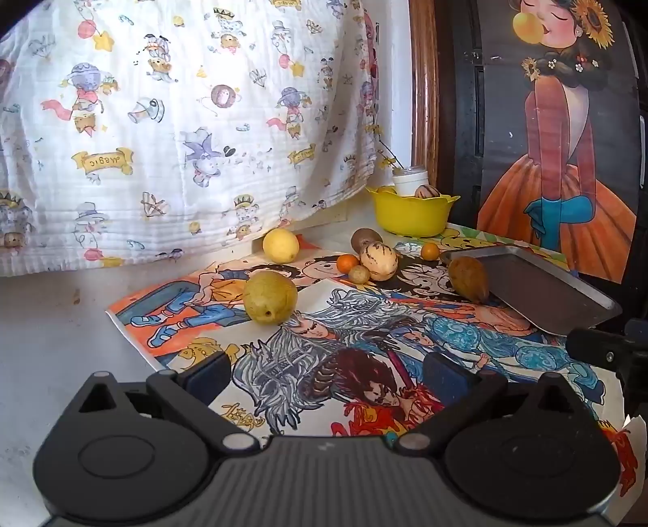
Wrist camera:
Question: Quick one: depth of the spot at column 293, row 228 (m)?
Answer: 0.545 m

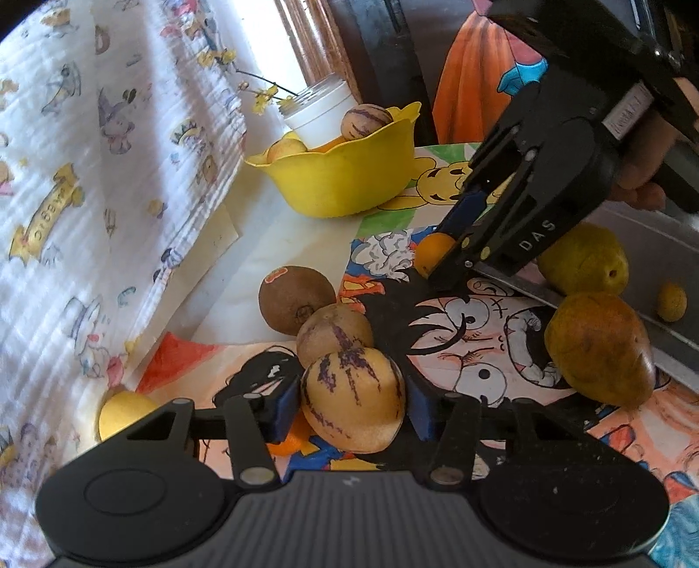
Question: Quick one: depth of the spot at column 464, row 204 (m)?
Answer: 0.207 m

